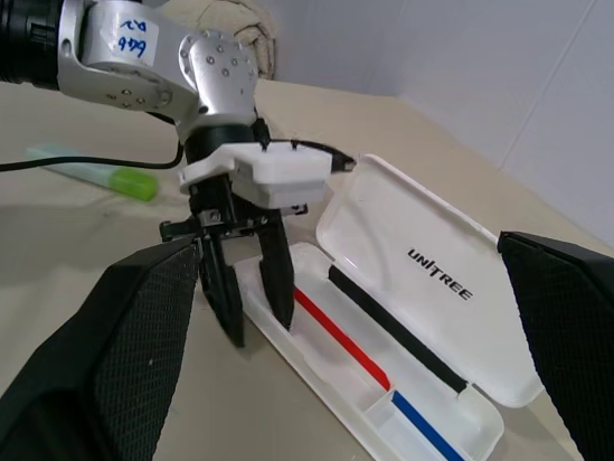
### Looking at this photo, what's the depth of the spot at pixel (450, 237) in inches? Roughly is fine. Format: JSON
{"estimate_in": 12}

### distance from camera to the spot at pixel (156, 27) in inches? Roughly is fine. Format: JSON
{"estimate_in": 10}

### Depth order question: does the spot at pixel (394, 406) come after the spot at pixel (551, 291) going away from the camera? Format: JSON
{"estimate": true}

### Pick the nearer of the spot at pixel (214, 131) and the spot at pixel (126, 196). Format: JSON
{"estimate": "spot at pixel (214, 131)"}

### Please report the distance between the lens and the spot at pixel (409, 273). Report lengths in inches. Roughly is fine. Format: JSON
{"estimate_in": 13}

